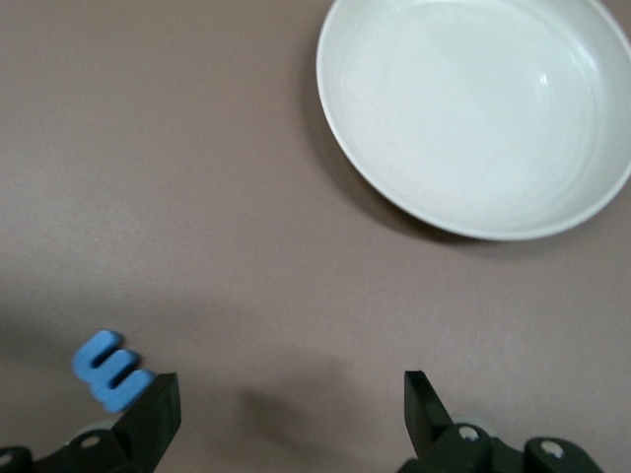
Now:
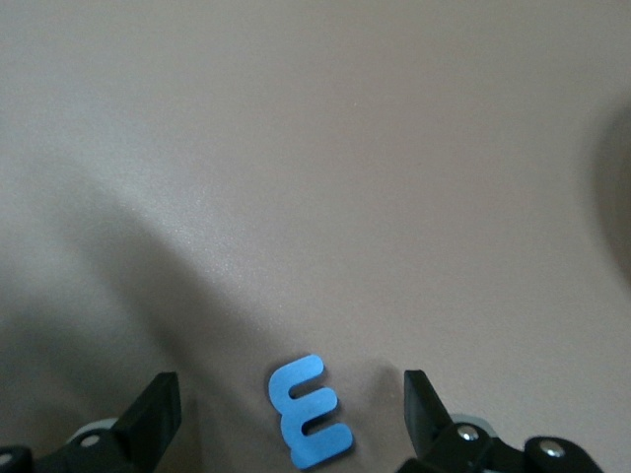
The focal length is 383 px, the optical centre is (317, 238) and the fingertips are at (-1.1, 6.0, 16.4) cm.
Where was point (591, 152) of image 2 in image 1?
[296, 79]
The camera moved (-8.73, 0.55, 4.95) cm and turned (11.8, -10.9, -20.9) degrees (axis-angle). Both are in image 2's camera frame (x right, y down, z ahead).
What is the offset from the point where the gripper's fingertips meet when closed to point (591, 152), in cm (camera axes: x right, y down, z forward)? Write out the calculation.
Match in image 1: (296, 79)
Lens distortion: small
Corrected for the turn = (296, 79) rotated by (-11.8, 10.9, 20.9) degrees = (409, 177)
Parallax in x = 409 - 591 = -182 px
Pixels from centre = 409 - 317 = 92 px
Depth = (focal length * move right - pixels from centre * move ahead) / parallax = (383 * (-8.73) - 92 * 4.95) / (-182) = (-3343.59 - 455.4) / (-182) = -3798.99 / (-182) = 20.9 cm
Right of the camera ≈ 15.1 cm
Down from the camera ≈ -4.8 cm
Offset = (right, down, depth) - fingertips = (15.1, -4.8, 20.9) - (-1.1, 6.0, 16.4) = (16.2, -10.8, 4.5) cm
Would the fingertips close on that exact spot? no
